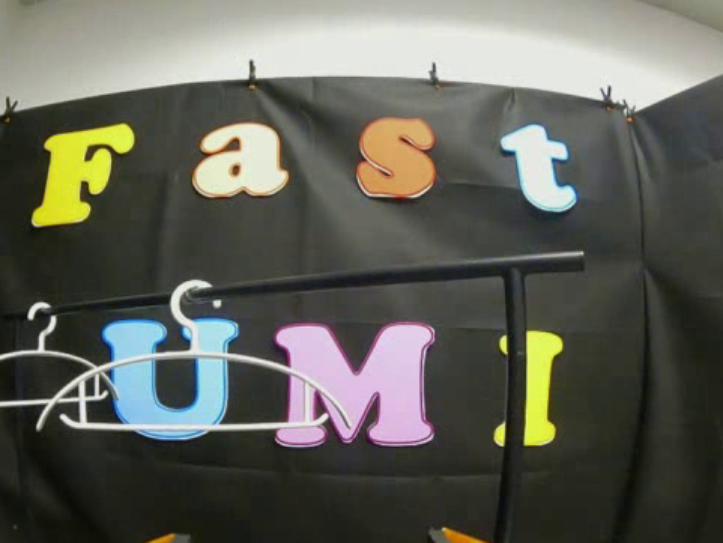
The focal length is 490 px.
Input: Tell me how far into the scene the black rail at [329, 280] sits, measured from the camera.
Output: 48 cm.
Input: What depth does the camera see the point at [286, 47] at?
Output: 134 cm.
Input: Say which is more distant from the camera: the point at [334, 430] or the point at [618, 65].
Output: The point at [618, 65].
Input: Camera distance of the point at [233, 109]?
Output: 123 cm.
Input: For the log: distance between the point at [233, 109] and the black rail at [329, 280]?
Output: 97 cm.
Input: i need the depth for the point at [116, 503]
Output: 90 cm.
Input: Say how far the point at [334, 430] is from the point at [114, 21].
Output: 164 cm.
Input: Tell me the distance from the viewpoint to the point at [114, 21].
Output: 131 cm.
